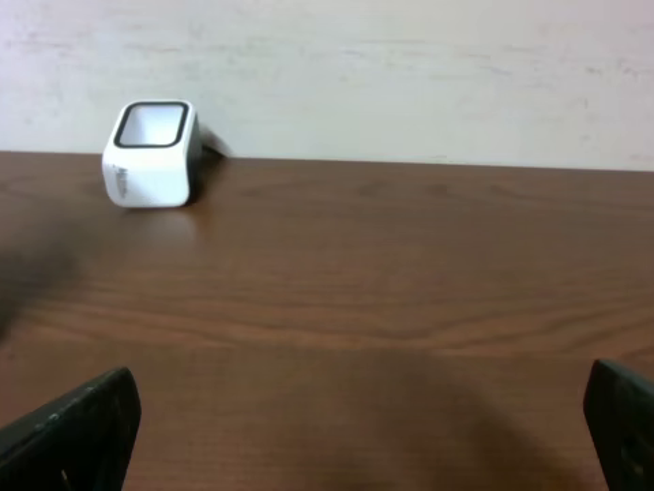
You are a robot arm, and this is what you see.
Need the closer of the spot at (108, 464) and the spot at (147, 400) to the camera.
the spot at (108, 464)
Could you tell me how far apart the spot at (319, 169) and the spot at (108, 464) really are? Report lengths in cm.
approximately 49.9 cm
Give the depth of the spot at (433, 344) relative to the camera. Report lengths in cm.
approximately 30.9 cm
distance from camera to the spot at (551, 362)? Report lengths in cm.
approximately 29.1 cm
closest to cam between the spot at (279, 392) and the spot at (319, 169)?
the spot at (279, 392)
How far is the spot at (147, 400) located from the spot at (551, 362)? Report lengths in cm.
approximately 26.4 cm
